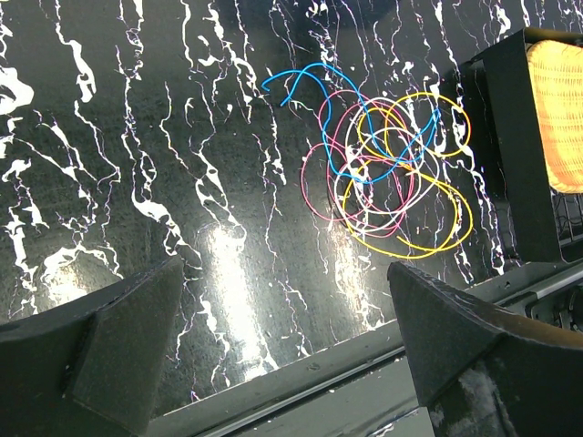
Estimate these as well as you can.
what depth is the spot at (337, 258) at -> 378 mm.
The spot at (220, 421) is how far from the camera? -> 328 mm.
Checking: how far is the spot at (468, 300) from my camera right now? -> 98 mm.
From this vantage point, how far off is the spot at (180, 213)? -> 319 mm.
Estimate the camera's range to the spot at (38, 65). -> 284 mm.
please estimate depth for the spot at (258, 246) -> 345 mm.
